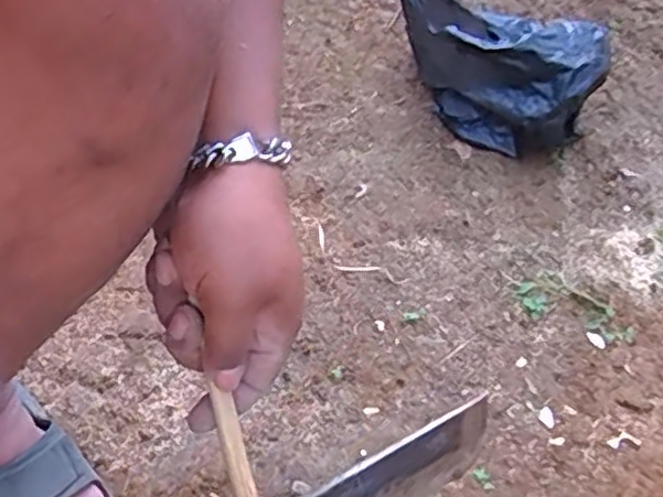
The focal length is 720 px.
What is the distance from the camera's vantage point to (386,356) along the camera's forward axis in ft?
2.02

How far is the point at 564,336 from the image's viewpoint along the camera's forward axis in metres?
0.65

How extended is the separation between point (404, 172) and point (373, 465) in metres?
0.41

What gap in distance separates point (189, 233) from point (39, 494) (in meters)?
0.24

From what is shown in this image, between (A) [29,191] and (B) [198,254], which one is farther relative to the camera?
(B) [198,254]

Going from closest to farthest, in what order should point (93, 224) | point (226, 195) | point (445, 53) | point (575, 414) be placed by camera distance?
point (93, 224) → point (226, 195) → point (575, 414) → point (445, 53)

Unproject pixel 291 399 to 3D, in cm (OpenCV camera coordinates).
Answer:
(-3.4, 12.3, 58.2)

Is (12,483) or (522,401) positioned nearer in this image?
(12,483)

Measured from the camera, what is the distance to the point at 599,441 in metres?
0.59

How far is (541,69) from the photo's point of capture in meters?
0.71

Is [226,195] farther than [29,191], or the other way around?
[226,195]

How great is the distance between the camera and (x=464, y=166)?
76.4 centimetres

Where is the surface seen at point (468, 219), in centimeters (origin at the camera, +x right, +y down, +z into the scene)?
(13.1, -2.8, 71.3)

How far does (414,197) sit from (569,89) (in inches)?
7.25

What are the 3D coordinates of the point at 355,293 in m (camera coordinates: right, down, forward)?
(0.020, 0.041, 0.651)

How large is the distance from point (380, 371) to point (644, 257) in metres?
0.30

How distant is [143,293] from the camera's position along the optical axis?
616mm

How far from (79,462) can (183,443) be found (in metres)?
0.09

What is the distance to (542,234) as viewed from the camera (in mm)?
713

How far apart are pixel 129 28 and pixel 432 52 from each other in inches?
22.77

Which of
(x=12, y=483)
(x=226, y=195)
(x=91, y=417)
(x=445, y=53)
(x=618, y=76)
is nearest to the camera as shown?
(x=226, y=195)

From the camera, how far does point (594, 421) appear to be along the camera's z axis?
600 mm

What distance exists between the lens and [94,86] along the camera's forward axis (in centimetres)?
22.7
